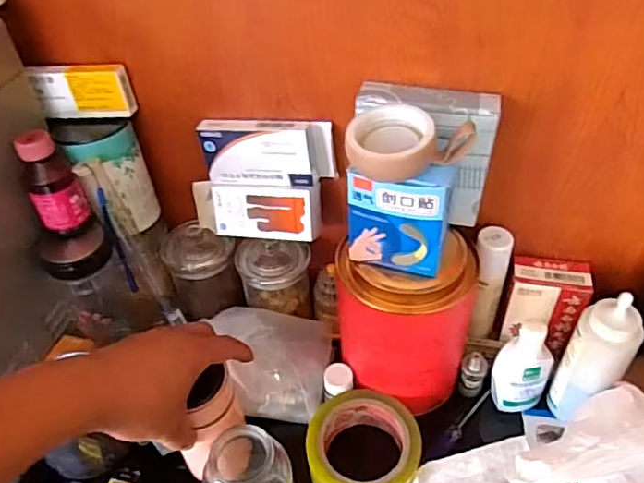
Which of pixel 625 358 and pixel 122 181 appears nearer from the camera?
pixel 625 358

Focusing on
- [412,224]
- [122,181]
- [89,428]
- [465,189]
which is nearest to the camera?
[89,428]

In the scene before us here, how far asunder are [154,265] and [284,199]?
6.44 inches

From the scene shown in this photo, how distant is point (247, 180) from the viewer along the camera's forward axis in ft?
1.797

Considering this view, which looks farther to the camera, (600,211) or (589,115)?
(600,211)

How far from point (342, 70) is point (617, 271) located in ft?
1.079

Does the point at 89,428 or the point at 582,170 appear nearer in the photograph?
the point at 89,428

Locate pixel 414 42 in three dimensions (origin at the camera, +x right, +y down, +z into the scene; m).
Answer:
(0.074, -0.159, 0.443)

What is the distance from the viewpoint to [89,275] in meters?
0.538

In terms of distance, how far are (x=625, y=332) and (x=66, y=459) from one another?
0.517 m

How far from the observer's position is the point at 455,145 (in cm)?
39.9

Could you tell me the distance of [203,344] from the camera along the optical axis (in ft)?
1.460

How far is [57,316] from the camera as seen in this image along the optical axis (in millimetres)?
569

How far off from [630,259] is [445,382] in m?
0.214

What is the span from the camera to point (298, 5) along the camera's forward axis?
17.69 inches

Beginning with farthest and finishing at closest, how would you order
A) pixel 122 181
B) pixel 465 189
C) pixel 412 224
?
pixel 122 181 > pixel 465 189 > pixel 412 224

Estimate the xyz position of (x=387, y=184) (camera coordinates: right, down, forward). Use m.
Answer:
(0.049, -0.042, 0.409)

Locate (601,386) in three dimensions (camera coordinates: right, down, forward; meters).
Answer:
(0.252, 0.131, 0.495)

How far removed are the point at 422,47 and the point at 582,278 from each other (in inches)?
10.53

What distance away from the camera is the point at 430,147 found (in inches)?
15.43

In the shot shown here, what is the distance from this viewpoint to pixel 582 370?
19.48 inches

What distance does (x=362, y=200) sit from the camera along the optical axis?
0.426m

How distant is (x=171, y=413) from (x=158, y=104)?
302mm
